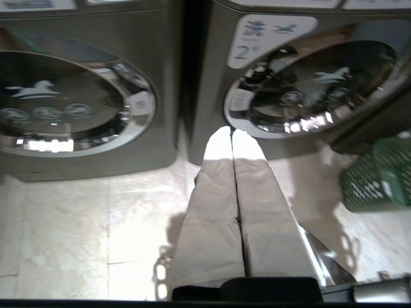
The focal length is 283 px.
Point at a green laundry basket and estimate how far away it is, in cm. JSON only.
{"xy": [406, 170], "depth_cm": 122.4}
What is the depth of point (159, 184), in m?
1.22
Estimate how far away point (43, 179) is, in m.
1.12
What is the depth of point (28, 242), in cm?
107.6
